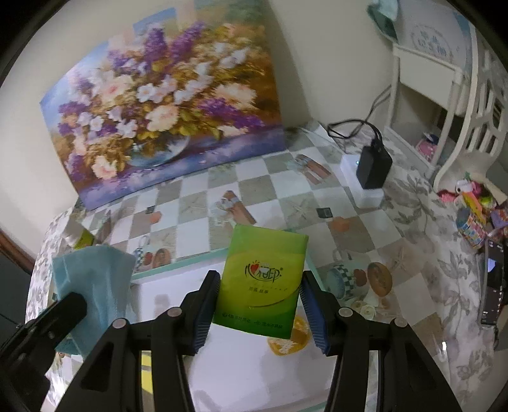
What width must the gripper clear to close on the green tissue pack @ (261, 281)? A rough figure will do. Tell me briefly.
roughly 44 mm
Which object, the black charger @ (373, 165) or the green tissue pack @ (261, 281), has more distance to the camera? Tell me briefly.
The black charger is the more distant one.
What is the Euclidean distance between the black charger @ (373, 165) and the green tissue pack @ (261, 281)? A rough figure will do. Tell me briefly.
It's about 247 mm.
